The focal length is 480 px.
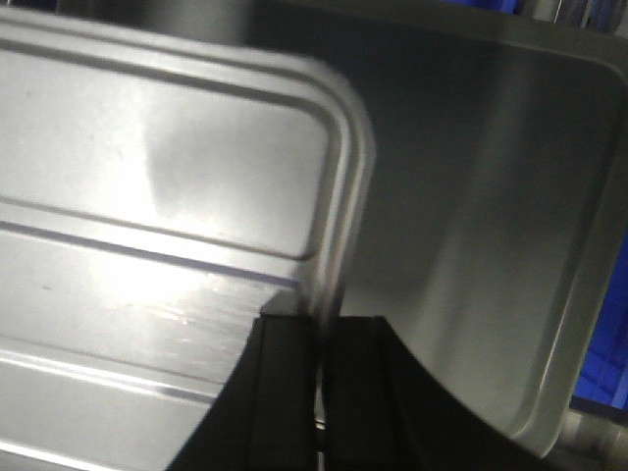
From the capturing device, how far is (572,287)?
272 mm

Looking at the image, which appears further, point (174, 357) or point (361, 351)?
point (174, 357)

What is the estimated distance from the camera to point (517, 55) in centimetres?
26.8

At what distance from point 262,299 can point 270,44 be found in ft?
0.664

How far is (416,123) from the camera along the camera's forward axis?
0.276m

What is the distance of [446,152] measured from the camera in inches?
10.84

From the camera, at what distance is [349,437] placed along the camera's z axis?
0.248 ft

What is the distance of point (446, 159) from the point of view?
10.85 inches

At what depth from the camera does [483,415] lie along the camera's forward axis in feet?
0.818

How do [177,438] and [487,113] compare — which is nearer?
[177,438]

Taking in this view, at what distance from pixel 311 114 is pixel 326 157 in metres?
0.010

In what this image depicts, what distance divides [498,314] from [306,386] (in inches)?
8.72

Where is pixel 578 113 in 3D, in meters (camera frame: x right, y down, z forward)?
(0.144, -0.058, 0.267)

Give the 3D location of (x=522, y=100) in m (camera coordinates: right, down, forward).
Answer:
(0.115, -0.065, 0.270)

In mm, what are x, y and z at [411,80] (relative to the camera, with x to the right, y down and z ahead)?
(55, -78, 275)

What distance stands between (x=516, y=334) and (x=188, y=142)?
0.752 ft

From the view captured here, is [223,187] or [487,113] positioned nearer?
[223,187]

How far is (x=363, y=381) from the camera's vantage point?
0.088 m

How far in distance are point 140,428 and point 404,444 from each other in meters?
0.099

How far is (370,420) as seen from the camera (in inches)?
3.11

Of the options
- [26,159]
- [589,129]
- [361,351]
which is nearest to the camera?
[361,351]

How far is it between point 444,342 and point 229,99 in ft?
0.720

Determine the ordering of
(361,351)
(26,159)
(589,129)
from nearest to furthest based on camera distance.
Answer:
(361,351) → (26,159) → (589,129)
